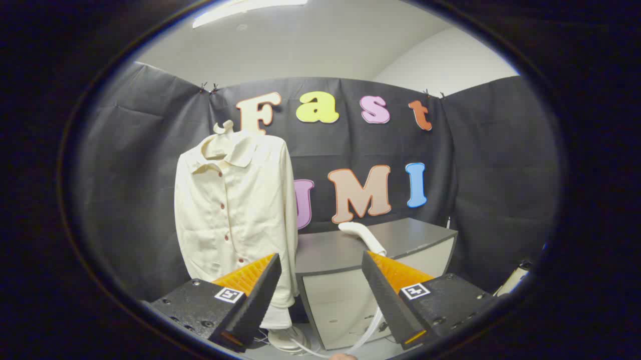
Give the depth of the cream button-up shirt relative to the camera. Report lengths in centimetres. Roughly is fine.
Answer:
39 centimeters
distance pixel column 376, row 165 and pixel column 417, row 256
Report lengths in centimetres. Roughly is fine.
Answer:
63 centimeters
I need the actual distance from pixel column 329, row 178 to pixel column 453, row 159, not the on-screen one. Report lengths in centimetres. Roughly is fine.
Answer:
99 centimeters
